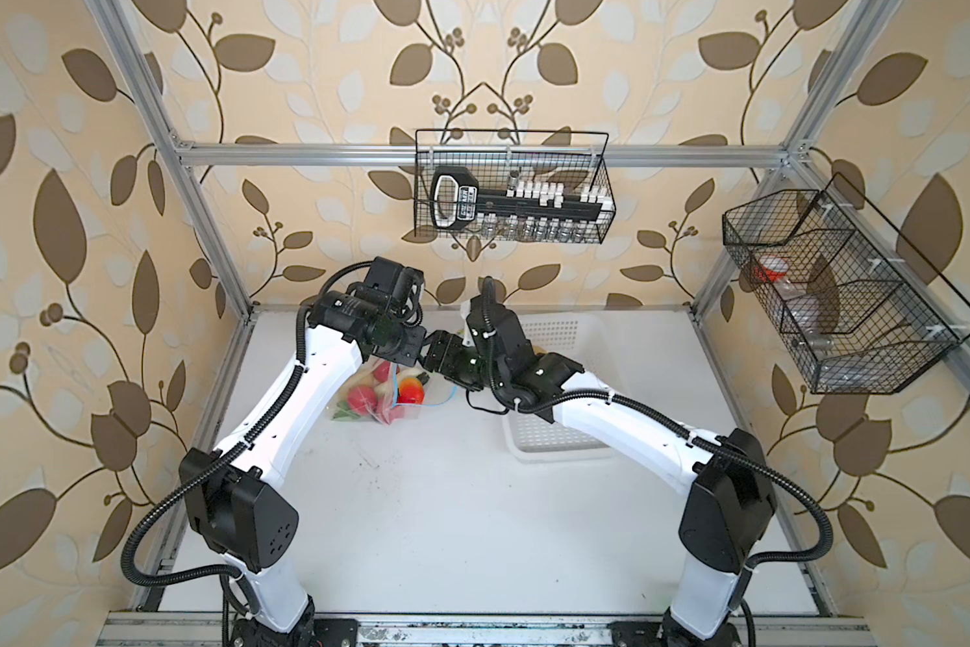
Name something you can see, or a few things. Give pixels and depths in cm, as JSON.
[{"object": "side wire basket", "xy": [820, 272], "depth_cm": 82.0}, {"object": "red white item in basket", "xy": [771, 269], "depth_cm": 81.9}]
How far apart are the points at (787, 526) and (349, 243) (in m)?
1.077
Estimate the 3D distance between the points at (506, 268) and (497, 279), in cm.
4.1
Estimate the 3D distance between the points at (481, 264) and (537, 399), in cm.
62.4
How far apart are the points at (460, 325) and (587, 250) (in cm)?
61.2
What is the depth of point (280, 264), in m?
1.166
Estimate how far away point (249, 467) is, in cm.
45.4
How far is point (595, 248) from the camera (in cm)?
112.2
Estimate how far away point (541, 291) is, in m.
1.219
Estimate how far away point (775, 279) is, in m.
0.833
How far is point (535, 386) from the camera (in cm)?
60.2
